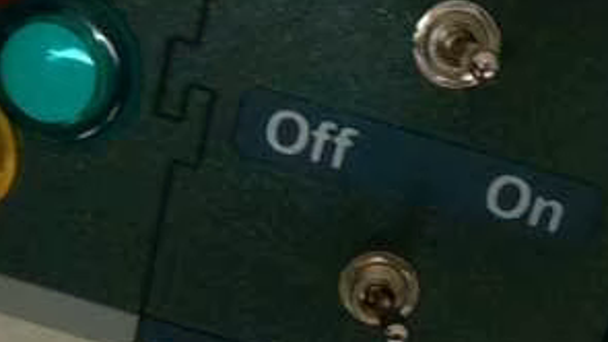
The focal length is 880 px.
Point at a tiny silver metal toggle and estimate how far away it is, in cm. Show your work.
Position in the image: (384, 291)
Edge pixels: (339, 283), (414, 306)
Apparent size = √((414 − 339)² + (306 − 283)²) = 78 px
Physical size ≈ 1.7 cm
Depth = focal length × physical size / apparent size = 880 × 1.7 / 78 = 19.2 cm
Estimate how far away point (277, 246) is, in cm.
18.9
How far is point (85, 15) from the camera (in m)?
0.174
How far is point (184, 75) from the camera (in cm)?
17.9
